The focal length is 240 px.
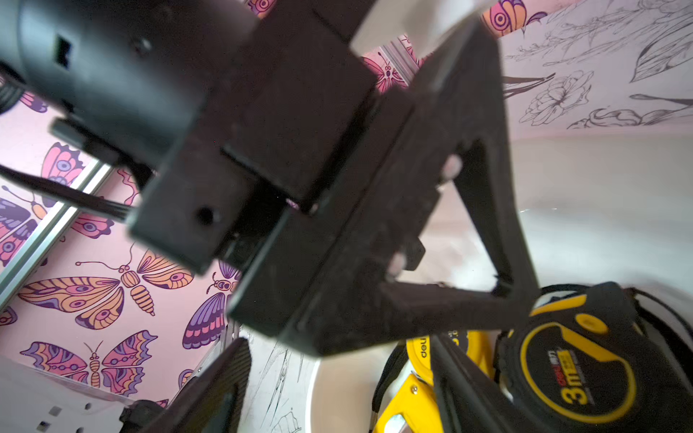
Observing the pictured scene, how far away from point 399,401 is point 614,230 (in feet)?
0.582

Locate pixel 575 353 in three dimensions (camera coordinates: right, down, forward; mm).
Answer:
(115, 65, 119)

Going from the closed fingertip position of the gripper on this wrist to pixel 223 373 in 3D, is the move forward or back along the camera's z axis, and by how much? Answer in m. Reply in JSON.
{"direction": "back", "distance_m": 0.019}

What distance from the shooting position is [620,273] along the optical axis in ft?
0.469

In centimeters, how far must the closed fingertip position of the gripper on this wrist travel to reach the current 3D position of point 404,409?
11.3

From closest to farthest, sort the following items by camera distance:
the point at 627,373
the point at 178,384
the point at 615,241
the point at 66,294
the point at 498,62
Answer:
1. the point at 498,62
2. the point at 627,373
3. the point at 615,241
4. the point at 66,294
5. the point at 178,384

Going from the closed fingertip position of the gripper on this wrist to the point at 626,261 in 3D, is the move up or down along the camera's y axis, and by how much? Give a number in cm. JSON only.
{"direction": "up", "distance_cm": 2.4}

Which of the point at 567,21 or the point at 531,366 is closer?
the point at 531,366

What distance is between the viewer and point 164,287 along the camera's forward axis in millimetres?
549

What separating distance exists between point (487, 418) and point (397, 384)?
15.3cm

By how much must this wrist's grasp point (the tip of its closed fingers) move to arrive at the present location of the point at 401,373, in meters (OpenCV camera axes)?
(0.049, 0.071, 0.101)

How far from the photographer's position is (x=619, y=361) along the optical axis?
4.25 inches

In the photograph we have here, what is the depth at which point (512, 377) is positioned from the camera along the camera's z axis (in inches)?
5.11

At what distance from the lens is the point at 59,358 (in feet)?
1.654

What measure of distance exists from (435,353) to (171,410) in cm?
9.0

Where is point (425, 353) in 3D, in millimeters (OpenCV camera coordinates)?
(60, 93, 173)

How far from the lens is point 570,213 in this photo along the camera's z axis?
0.180 meters

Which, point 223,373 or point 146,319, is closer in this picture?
point 223,373

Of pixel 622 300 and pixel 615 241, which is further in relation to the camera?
pixel 615 241

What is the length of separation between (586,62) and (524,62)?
8.7cm

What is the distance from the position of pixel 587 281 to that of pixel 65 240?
30.10 inches

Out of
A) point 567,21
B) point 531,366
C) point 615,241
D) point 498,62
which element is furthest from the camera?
point 567,21

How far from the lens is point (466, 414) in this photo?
77mm

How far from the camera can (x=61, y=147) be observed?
0.456 meters

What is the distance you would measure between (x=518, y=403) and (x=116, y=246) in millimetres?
674

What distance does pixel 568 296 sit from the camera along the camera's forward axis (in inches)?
5.27

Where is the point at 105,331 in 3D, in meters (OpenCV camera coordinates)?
(-0.507, 0.241, 0.524)
